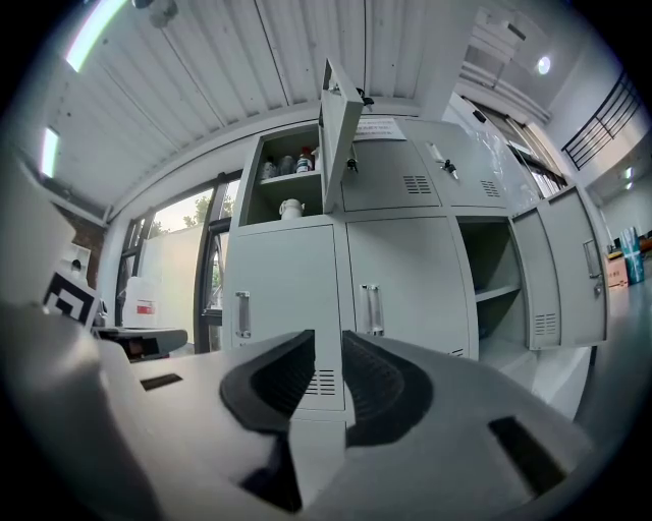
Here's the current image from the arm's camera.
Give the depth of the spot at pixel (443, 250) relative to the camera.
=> 30.9 cm
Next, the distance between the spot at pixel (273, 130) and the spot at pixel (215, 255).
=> 126.9 cm
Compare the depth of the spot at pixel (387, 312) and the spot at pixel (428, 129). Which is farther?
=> the spot at pixel (428, 129)
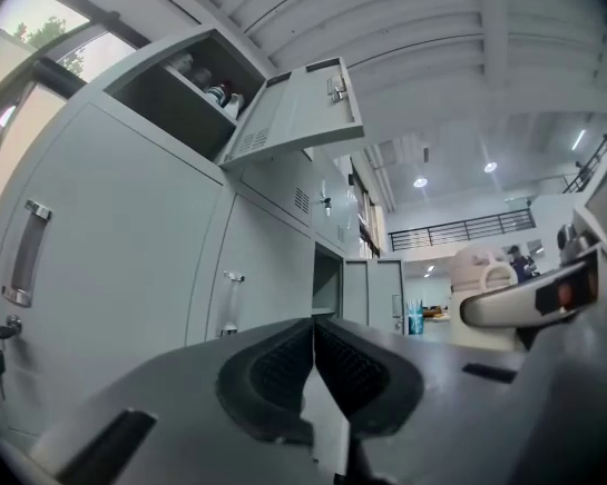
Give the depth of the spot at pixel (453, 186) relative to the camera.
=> 432.0 cm
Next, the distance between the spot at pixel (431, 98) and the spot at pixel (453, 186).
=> 520.4 cm
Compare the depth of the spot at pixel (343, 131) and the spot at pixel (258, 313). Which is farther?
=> the spot at pixel (258, 313)
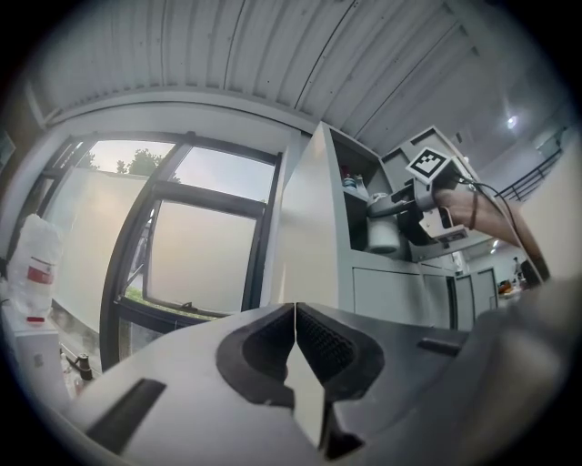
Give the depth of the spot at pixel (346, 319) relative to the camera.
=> 7.4 cm
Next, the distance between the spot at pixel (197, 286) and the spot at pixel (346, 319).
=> 105.3 cm
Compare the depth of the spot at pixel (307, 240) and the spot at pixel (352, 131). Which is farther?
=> the spot at pixel (352, 131)
